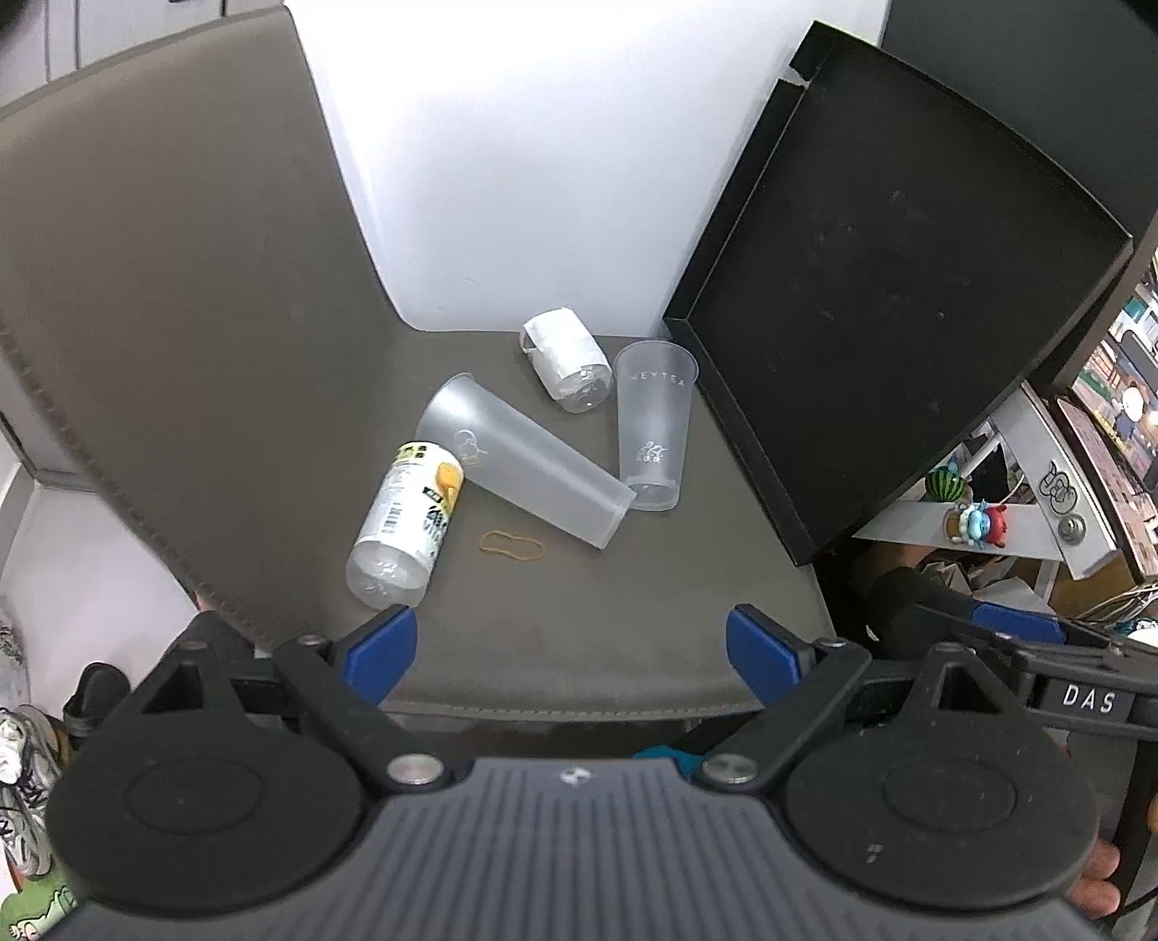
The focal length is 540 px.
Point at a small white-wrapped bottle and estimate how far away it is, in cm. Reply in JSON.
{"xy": [569, 359], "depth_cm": 51.0}
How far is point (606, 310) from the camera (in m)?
0.642
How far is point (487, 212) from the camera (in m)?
0.507
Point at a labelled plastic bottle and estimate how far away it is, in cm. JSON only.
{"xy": [406, 525], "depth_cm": 37.1}
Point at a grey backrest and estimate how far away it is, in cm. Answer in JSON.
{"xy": [182, 290], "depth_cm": 20.7}
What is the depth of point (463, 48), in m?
0.352
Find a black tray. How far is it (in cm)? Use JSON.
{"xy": [891, 283], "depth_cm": 38.1}
